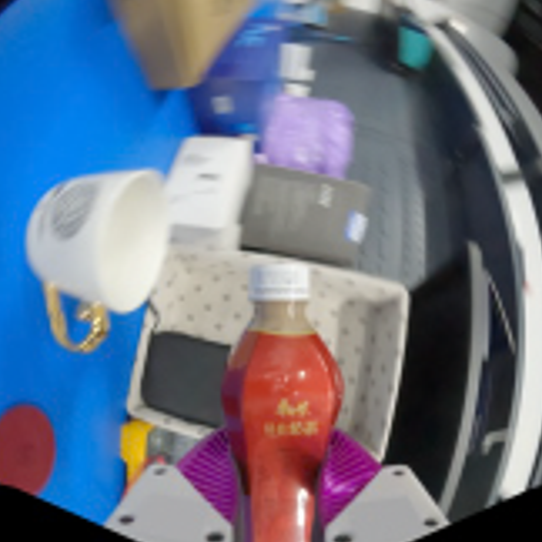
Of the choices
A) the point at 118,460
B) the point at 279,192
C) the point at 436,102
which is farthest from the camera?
the point at 436,102

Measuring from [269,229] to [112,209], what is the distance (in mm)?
334

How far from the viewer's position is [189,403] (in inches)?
12.97

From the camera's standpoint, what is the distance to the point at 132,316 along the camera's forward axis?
0.33m

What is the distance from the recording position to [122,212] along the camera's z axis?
0.19 meters

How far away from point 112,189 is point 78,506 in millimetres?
321

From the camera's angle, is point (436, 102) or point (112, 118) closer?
point (112, 118)

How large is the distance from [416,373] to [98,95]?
2.014 ft

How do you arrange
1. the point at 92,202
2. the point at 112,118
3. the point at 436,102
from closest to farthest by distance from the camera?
the point at 92,202 → the point at 112,118 → the point at 436,102

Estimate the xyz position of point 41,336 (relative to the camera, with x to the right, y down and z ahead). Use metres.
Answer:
(-0.178, 0.043, 0.169)

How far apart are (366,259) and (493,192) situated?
0.42 m

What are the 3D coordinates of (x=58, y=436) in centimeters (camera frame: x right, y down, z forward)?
(-19.5, 14.1, 17.6)

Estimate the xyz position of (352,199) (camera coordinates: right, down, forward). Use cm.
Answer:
(13.0, -11.8, 44.9)

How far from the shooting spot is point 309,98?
536 mm

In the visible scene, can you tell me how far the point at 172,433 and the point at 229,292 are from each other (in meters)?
0.25

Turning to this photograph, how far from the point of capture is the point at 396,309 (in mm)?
388

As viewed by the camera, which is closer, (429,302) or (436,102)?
(429,302)

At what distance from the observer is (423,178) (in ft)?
2.59

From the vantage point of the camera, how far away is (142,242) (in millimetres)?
204

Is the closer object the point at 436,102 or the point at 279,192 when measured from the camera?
the point at 279,192

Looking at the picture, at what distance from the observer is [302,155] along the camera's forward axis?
18.71 inches

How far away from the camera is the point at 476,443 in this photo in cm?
39.4

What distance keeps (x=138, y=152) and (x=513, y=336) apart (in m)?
0.70
